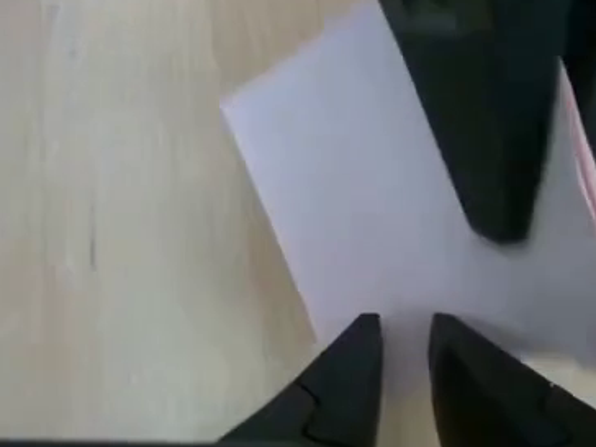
[request] Compared with the spot at (307,212), is the spot at (254,45) closer to the camera?
[reply] no
[request] Is the camera closer to the spot at (223,398) than to the spot at (521,113)?
[reply] no
[request] The spot at (207,275): more than 8 cm from the lens or not?
[reply] yes
[request] What distance separates the spot at (506,180) from the camera?
[reply] Estimated at 7.9 cm.
[request] camera to the spot at (325,385) distance pls
[reply] It's 7.3 cm away.
[request] What's the 3D distance the spot at (325,385) to the spot at (307,212)?
[reply] Roughly 4.1 cm.
